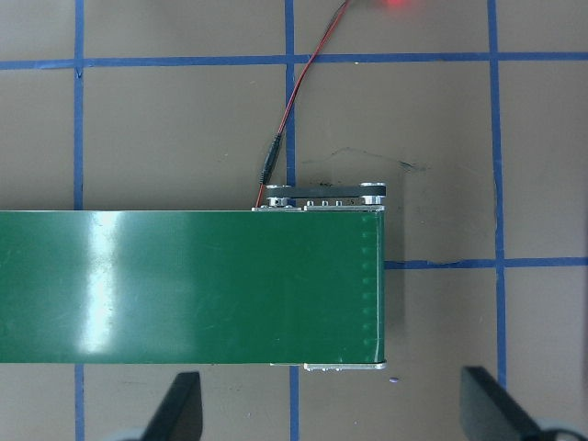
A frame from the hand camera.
The z-distance from the camera to the point at (154, 52) is 48.3 cm.
The additional distance from the camera to the point at (283, 202), beyond the point at (477, 416), is 30.4 cm.
Of the two, the point at (497, 199) and the point at (204, 252), the farther is the point at (497, 199).
The distance between the lens and the point at (362, 37) is 48.5 cm.
